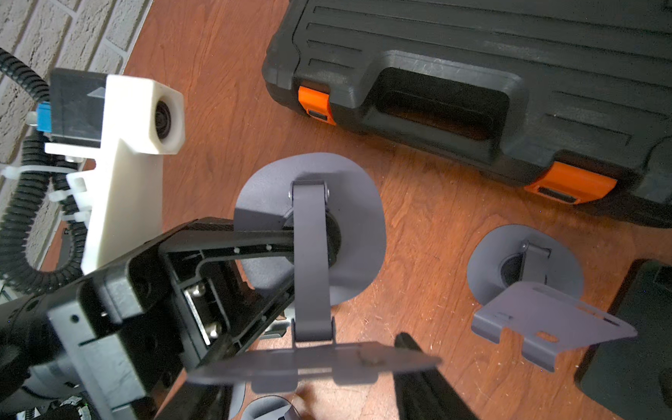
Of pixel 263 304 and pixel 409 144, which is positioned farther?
pixel 409 144

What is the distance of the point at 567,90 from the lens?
0.632 ft

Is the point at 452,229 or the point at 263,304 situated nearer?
the point at 263,304

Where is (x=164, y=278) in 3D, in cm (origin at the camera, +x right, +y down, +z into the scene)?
(-8.2, 3.0, 11.7)

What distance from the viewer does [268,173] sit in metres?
0.140

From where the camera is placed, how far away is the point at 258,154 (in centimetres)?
33.9

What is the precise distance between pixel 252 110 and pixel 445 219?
0.917 feet

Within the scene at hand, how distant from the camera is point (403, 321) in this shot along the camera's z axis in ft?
0.889

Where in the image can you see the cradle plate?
(315, 361)

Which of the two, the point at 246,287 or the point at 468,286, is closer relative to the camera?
the point at 246,287

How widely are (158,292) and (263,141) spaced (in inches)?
10.19

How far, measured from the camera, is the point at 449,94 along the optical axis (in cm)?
23.0

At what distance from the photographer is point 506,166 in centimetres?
21.3

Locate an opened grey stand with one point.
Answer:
[526, 279]

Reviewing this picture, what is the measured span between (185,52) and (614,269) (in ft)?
1.909

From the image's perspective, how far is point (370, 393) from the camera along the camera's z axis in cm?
27.0

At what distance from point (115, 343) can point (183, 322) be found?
0.090 ft

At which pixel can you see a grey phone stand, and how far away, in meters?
(351, 231), 0.148 meters

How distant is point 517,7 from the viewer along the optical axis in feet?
0.679

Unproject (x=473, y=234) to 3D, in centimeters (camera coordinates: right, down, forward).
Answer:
(13.4, 2.2, 26.7)
